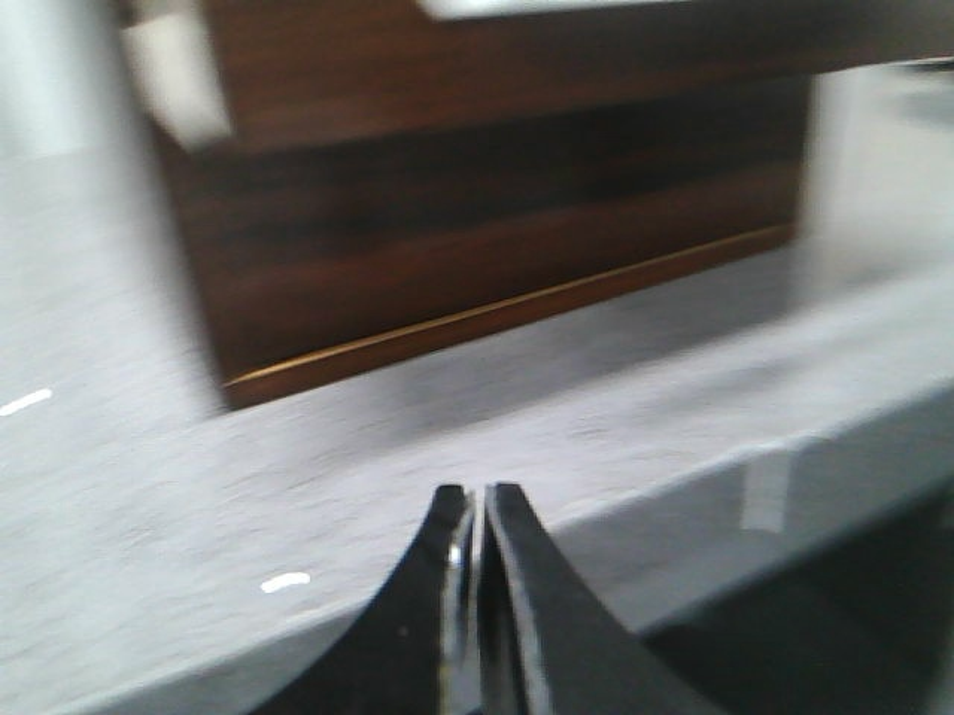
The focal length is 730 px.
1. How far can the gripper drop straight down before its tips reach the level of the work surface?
3.0 inches.
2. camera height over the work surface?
6.2 inches.
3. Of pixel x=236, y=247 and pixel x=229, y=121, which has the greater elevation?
Pixel x=229, y=121.
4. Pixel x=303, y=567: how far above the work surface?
0.0 inches.
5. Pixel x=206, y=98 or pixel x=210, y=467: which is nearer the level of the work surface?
Pixel x=210, y=467.
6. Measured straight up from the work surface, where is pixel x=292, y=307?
1.6 inches.
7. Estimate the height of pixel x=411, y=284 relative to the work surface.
1.5 inches.
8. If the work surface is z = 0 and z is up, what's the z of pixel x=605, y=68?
5.0 inches.
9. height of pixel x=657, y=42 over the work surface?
5.2 inches.
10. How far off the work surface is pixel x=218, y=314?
1.7 inches.
